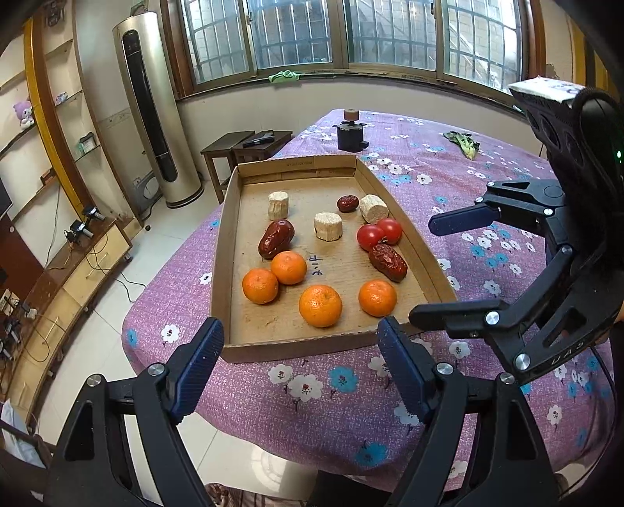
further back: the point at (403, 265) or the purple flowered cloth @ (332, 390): the point at (403, 265)
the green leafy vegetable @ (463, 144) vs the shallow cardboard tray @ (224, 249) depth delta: 0.23 metres
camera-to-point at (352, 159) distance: 0.37 metres
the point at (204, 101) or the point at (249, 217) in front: the point at (249, 217)
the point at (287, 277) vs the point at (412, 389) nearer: the point at (412, 389)
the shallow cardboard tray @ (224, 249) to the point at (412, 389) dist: 0.22 metres
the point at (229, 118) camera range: 1.58 metres
